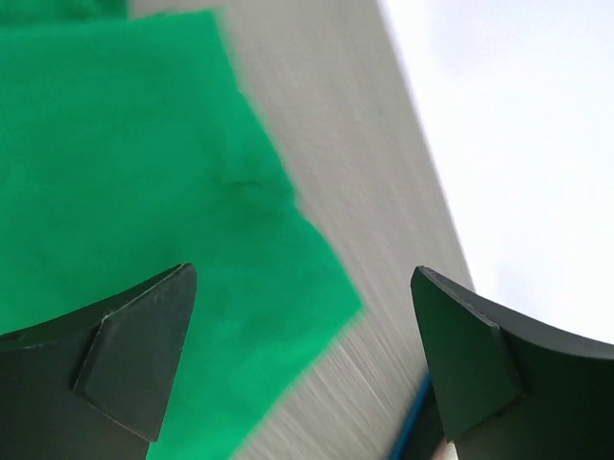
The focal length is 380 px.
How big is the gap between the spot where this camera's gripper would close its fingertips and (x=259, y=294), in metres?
0.073

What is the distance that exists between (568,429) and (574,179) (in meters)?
0.339

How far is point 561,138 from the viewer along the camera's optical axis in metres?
0.314

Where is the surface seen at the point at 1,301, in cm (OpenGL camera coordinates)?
(-11.2, -2.6, -13.6)

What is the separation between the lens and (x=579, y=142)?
30.7 cm

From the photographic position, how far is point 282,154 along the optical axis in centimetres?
24.9

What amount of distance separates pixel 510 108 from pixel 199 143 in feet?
0.899

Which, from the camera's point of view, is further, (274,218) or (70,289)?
(274,218)

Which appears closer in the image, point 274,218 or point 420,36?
point 274,218

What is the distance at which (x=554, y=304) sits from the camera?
44.6 cm

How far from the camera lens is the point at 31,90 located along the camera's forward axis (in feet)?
0.462

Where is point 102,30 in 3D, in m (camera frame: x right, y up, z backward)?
(-0.086, 0.083, -0.155)

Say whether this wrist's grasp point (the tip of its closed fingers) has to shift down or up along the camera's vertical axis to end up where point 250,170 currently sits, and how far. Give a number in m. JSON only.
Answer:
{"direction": "up", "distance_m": 0.052}

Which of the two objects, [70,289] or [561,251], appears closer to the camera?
[70,289]

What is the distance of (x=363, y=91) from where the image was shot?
0.295 m

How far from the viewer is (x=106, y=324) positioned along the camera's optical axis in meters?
0.085

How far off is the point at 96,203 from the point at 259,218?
8.6 centimetres

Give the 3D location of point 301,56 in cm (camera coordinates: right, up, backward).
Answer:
(-0.5, 11.7, -25.2)

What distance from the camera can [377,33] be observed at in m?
0.300

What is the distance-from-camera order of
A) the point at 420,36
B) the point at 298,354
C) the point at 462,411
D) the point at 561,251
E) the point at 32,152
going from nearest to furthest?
the point at 462,411 < the point at 32,152 < the point at 298,354 < the point at 420,36 < the point at 561,251

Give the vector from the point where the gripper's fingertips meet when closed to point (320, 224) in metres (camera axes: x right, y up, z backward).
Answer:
(0.012, 0.022, -0.130)

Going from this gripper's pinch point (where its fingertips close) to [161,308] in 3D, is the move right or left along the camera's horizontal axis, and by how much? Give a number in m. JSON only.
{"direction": "left", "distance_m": 0.043}

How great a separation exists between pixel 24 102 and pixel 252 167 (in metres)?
0.106

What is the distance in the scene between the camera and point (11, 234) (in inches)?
5.49

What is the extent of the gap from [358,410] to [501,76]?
0.313 metres

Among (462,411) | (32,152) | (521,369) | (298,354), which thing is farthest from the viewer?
(298,354)

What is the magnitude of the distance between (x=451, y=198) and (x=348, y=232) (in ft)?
0.553
